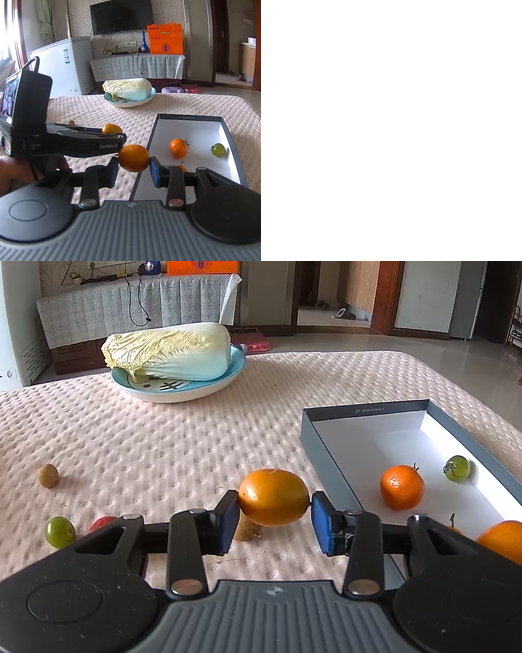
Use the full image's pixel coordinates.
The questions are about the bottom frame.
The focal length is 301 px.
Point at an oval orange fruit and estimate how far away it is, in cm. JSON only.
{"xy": [274, 497], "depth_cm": 13.7}
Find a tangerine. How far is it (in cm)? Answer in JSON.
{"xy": [402, 488], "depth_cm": 22.1}
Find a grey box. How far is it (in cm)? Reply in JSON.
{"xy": [489, 457], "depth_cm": 24.8}
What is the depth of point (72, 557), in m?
0.06
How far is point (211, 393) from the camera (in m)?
0.39
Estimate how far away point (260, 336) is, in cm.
194.5
